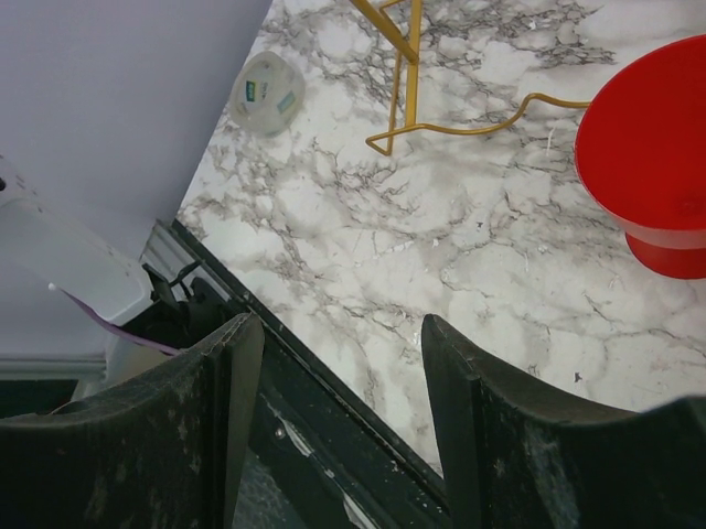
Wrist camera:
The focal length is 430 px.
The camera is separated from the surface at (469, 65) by 438mm.
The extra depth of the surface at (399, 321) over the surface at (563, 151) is 69mm.
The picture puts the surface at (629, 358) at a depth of 309mm.
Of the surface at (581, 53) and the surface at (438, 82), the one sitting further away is the surface at (438, 82).
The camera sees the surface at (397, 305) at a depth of 439mm.
